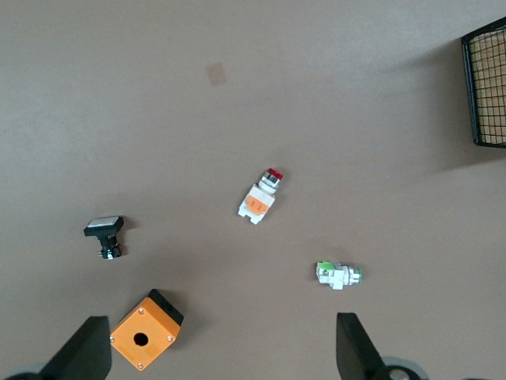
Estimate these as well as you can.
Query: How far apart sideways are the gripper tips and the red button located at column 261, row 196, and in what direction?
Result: Should be 2.7 cm to the right.
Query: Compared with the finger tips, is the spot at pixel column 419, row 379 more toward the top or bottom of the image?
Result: The spot at pixel column 419, row 379 is nearer the bottom of the image than the finger tips.
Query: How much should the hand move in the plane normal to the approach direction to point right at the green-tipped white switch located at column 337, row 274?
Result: It's 13.9 cm to the right and 11.4 cm down.
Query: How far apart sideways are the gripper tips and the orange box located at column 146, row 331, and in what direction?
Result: Should be 14.1 cm to the left.
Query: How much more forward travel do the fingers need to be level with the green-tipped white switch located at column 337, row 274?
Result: About 39.2 cm.
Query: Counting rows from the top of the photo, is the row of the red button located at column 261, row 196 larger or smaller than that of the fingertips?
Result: The row number is smaller for the red button located at column 261, row 196.
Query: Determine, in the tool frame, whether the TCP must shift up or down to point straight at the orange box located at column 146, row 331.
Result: In the gripper's frame, the vertical direction toward the orange box located at column 146, row 331 is down.
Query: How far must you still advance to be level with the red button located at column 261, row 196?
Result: Close to 39.6 cm.
